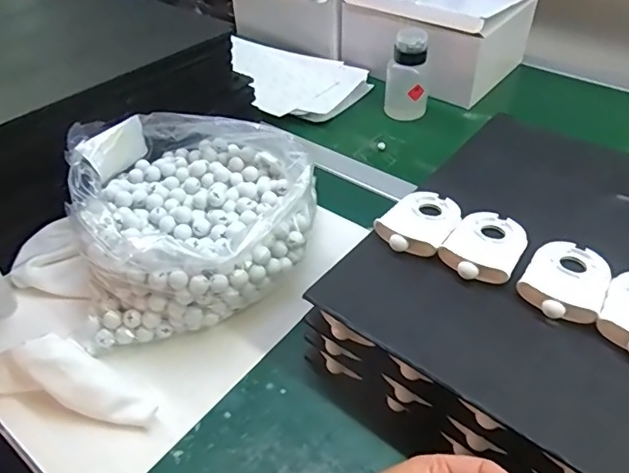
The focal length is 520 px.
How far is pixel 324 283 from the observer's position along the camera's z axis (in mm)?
419

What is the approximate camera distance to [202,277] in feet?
1.437

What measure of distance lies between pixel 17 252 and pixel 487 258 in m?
0.459

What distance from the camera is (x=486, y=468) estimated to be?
31.9 cm

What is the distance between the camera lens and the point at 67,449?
407 millimetres

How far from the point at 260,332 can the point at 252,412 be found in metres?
0.080

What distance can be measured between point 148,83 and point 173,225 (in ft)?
0.709

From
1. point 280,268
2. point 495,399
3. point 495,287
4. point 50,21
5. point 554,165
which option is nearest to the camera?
point 495,399

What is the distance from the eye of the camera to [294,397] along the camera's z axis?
439 millimetres

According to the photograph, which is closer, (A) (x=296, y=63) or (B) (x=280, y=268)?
(B) (x=280, y=268)

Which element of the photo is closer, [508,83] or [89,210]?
[89,210]

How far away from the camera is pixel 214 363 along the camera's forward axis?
457mm

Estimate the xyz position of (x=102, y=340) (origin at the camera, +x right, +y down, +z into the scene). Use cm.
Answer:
(-18.5, 9.0, 45.0)

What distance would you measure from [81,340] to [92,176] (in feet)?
0.487

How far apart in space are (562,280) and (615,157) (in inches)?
8.50

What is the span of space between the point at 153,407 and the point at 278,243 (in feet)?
0.569

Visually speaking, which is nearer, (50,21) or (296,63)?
(50,21)

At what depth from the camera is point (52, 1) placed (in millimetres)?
753

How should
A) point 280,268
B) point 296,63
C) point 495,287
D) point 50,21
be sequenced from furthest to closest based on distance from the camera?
point 296,63 > point 50,21 > point 280,268 > point 495,287

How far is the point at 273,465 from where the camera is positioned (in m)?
0.395

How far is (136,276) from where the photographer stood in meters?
0.428

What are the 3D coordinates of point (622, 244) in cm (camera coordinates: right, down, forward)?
(26.0, 0.7, 43.5)

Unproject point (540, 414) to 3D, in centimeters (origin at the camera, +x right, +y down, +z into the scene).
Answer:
(14.5, 11.4, 33.1)
